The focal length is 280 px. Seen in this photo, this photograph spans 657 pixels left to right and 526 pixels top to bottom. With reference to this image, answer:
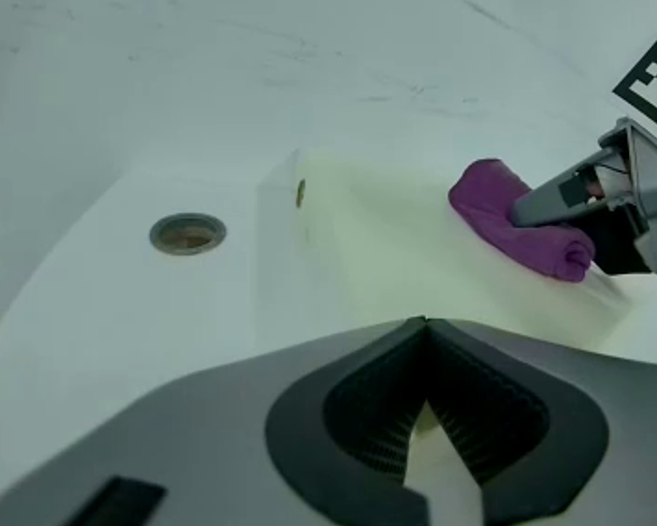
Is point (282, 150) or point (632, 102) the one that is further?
point (282, 150)

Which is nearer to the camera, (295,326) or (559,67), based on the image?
(295,326)

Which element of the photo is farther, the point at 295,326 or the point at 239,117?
the point at 239,117

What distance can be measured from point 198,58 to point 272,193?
17.6 cm

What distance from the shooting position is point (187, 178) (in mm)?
338

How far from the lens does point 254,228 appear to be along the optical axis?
29.0 centimetres

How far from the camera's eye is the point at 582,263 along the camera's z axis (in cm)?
16.0

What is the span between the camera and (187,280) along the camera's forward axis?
220 millimetres

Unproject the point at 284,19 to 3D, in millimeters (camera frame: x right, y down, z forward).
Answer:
(-69, -256, 245)

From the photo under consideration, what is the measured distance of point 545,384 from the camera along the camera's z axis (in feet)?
0.196

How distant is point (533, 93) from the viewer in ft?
1.063

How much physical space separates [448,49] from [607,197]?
11.69 inches

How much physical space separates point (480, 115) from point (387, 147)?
16.3 cm

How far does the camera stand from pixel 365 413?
87 millimetres

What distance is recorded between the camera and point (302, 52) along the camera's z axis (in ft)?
0.881

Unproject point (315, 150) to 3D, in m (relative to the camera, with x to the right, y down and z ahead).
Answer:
(-0.021, -0.138, 0.341)

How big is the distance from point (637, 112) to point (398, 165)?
307 millimetres
